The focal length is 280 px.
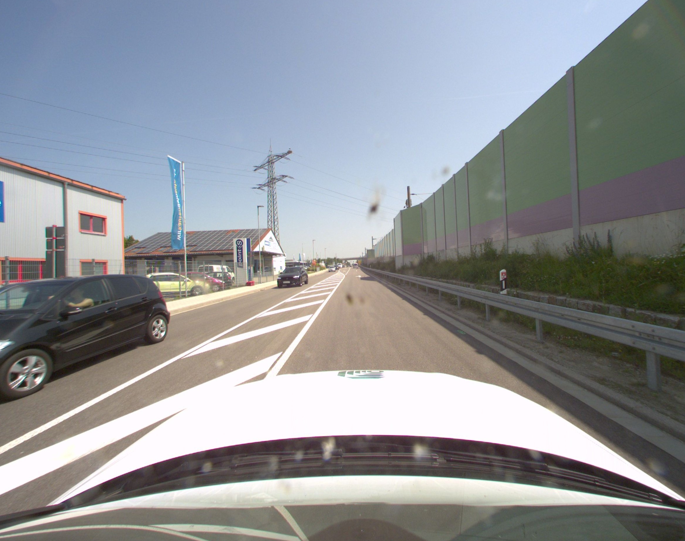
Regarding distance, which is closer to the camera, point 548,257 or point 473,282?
point 548,257

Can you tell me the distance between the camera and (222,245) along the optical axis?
44779 millimetres

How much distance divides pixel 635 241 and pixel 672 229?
2.73 ft

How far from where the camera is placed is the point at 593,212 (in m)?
7.25

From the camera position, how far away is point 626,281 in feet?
17.7

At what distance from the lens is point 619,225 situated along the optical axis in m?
6.54

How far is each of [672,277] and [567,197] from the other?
4.41 m

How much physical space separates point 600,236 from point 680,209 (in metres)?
1.86

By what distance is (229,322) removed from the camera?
8.68 metres

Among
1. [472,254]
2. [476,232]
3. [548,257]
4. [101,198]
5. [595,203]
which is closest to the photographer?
[595,203]

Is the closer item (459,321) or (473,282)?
(459,321)

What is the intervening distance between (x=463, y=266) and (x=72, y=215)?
78.3 feet

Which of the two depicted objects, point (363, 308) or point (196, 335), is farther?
point (363, 308)

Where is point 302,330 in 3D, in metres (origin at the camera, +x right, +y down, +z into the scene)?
(-0.92, 1.40, 6.82)

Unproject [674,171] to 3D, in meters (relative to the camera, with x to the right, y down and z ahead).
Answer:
(6.69, -1.98, 5.32)

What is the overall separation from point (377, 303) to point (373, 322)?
3794mm

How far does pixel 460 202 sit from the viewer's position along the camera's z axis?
646 inches

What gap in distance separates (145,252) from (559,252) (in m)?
51.2

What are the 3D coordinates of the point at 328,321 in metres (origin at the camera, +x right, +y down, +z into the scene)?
(-0.37, 1.38, 7.84)

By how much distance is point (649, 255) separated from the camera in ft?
19.1

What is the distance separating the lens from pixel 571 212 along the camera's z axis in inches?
318

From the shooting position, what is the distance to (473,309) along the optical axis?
8.80 m

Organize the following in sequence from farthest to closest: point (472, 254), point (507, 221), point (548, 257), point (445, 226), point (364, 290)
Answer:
point (445, 226), point (364, 290), point (472, 254), point (507, 221), point (548, 257)
